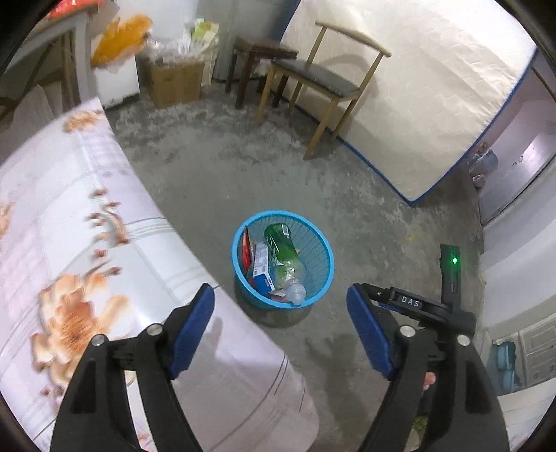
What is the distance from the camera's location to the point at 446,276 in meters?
0.182

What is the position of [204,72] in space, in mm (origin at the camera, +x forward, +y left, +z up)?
(1077, 498, 1102)

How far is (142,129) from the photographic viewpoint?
32.30 inches

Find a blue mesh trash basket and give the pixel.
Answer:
(321, 245)

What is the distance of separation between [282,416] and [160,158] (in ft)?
3.070

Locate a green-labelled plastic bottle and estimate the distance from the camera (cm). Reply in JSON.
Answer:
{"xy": [282, 256], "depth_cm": 45.7}

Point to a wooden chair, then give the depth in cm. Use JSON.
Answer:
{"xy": [323, 78], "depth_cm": 72.7}

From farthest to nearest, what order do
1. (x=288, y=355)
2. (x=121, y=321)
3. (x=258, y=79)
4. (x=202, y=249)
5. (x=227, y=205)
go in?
(x=258, y=79), (x=227, y=205), (x=202, y=249), (x=288, y=355), (x=121, y=321)

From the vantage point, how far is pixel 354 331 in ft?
2.109

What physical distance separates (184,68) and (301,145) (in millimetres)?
790

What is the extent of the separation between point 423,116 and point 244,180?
3.222 feet

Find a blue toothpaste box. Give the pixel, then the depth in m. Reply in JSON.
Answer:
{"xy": [262, 269], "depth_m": 0.418}

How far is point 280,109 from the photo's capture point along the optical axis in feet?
4.003

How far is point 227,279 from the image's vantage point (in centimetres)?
61.9

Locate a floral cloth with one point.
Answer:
(70, 243)

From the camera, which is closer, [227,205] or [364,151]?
[227,205]

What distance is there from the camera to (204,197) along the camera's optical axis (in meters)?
0.735

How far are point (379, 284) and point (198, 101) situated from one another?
4.473ft

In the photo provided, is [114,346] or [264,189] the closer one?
[114,346]

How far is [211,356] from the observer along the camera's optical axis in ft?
0.432

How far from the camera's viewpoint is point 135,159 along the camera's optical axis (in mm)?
726

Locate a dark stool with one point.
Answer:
[263,48]

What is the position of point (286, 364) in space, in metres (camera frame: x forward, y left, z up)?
(0.170, -0.008, -0.119)
